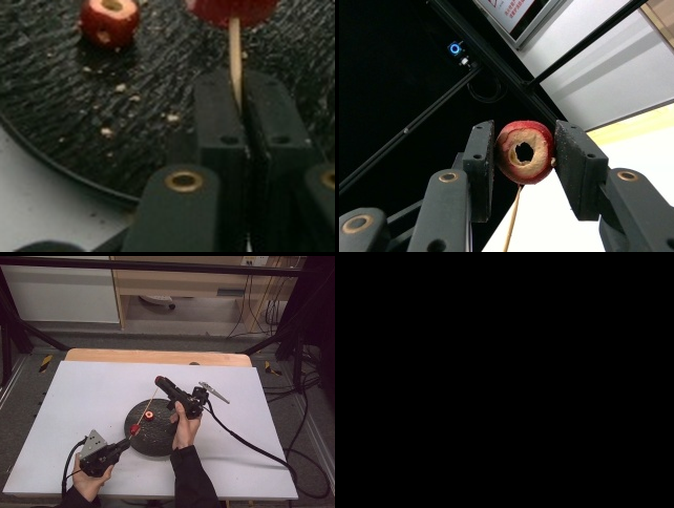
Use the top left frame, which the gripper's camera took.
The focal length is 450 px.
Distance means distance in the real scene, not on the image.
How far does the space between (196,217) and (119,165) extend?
115 mm

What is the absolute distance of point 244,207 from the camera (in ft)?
0.261

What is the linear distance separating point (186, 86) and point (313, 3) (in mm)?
111

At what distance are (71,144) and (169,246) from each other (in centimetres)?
12.7

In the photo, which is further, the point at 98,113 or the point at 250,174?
the point at 98,113

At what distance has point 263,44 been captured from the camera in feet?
0.833

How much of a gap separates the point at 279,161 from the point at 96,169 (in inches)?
4.19

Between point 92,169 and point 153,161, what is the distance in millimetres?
26

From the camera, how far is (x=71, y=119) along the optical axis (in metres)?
0.192

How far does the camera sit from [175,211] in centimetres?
6.5

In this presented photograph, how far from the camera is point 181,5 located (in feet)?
0.890

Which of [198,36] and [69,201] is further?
[198,36]

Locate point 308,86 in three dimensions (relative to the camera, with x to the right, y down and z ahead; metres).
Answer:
(0.074, -0.021, 0.231)

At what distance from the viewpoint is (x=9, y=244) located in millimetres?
170

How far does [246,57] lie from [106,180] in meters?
0.117

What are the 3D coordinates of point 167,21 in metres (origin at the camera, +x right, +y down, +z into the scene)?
(0.000, -0.061, 0.258)

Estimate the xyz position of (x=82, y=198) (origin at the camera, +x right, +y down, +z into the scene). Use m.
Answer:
(-0.034, 0.029, 0.186)

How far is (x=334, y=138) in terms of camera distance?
0.660 ft

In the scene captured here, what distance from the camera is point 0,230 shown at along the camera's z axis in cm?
17.3

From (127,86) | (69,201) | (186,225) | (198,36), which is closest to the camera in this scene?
(186,225)

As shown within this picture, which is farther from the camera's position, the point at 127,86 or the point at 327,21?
the point at 327,21

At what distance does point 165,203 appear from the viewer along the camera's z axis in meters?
0.067

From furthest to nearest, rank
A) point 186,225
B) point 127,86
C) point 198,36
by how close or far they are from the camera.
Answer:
point 198,36, point 127,86, point 186,225
